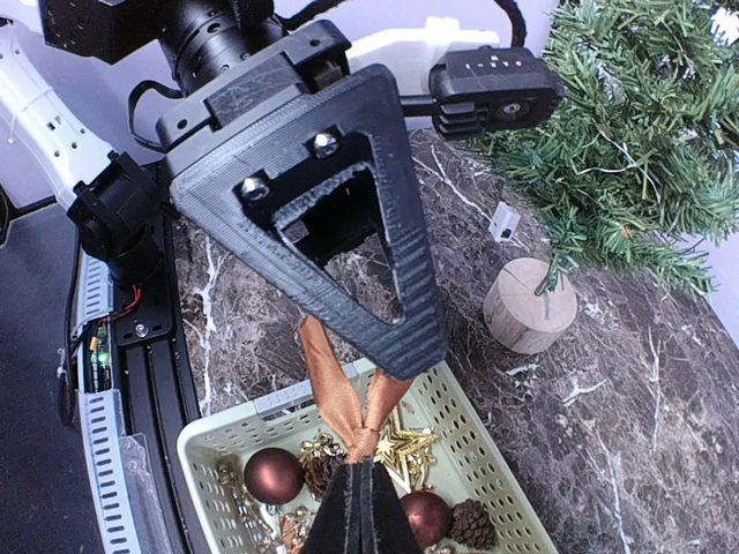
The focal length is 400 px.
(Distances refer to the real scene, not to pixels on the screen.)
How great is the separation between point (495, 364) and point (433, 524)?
18.4cm

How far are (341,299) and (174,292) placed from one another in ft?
1.198

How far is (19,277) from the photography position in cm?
39.8

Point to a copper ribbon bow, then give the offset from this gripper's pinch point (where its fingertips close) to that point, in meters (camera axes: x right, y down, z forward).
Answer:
(335, 387), offset (-0.007, -0.020, 0.017)

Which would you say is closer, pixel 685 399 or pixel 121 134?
pixel 685 399

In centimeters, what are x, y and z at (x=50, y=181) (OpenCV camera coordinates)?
(-28.0, -8.7, 27.6)

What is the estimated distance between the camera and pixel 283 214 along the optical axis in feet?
0.362

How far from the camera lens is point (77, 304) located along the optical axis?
1.267 ft

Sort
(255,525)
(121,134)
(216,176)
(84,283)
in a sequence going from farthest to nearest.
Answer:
(121,134), (84,283), (255,525), (216,176)

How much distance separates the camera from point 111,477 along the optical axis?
0.284m

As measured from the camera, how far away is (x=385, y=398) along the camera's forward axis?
111 mm

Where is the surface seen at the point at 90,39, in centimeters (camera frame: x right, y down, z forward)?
(-12.9, -11.5, 13.6)

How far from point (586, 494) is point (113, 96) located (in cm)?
73.0

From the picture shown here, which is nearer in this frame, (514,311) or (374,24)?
(514,311)

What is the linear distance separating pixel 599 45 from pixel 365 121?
0.600 ft

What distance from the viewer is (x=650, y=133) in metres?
0.156

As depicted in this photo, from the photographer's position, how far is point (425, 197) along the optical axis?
52.6 centimetres

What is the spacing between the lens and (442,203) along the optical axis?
52.2 centimetres
